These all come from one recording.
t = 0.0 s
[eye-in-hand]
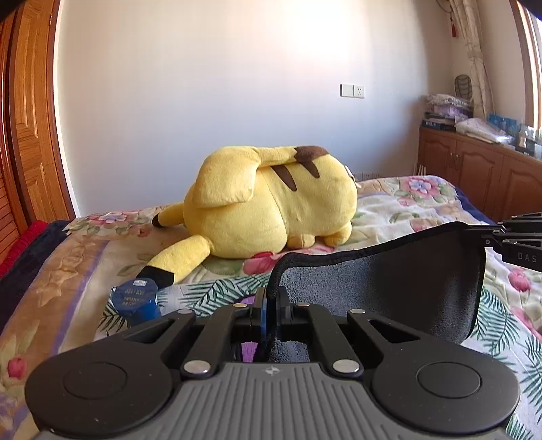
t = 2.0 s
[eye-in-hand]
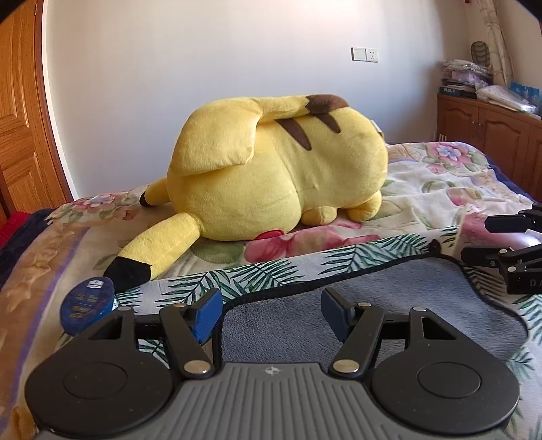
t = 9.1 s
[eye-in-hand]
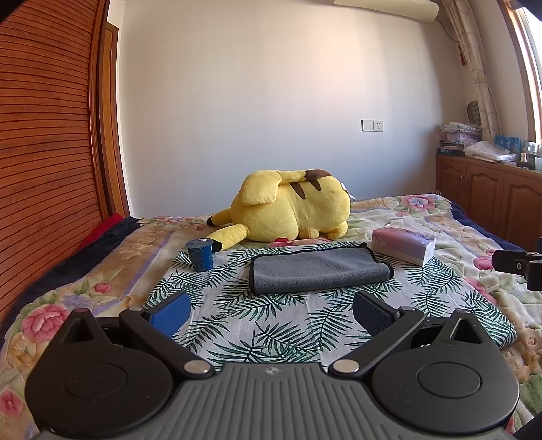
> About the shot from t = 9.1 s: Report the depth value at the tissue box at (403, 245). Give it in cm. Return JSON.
{"estimate_cm": 53.3}
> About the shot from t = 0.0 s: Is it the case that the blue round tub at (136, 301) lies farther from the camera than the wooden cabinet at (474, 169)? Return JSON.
{"estimate": false}
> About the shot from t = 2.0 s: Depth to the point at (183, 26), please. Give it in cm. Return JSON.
{"estimate_cm": 89.1}
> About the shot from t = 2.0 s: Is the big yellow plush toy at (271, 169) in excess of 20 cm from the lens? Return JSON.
{"estimate": true}
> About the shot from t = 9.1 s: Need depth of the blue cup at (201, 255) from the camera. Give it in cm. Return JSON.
{"estimate_cm": 54.8}
